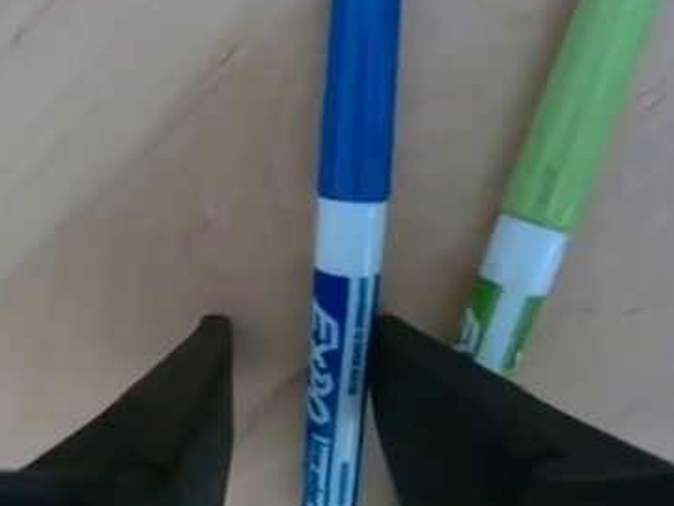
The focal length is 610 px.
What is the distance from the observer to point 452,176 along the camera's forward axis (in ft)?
0.281

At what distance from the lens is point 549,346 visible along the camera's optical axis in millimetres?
94

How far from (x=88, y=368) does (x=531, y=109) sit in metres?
0.074

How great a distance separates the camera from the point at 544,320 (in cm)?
9.3

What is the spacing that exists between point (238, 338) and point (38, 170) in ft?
0.119

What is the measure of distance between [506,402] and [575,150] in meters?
0.032

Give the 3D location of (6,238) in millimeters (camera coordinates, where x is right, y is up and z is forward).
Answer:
(-47, 2, 79)

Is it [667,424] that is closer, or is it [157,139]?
[157,139]

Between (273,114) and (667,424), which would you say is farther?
(667,424)

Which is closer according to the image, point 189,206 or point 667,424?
point 189,206

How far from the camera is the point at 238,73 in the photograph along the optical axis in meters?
0.076

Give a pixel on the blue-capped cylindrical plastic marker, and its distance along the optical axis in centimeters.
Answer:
(357, 112), 7.4 centimeters

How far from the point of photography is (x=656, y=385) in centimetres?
10.0

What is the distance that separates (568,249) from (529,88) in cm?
2.3

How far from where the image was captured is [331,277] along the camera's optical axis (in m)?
0.080

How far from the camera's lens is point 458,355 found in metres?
0.090

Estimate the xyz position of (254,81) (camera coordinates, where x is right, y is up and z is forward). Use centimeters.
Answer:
(-1.1, 2.2, 7.7)

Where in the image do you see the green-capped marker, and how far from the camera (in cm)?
(579, 112), 7.8 cm

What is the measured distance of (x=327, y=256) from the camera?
0.079m
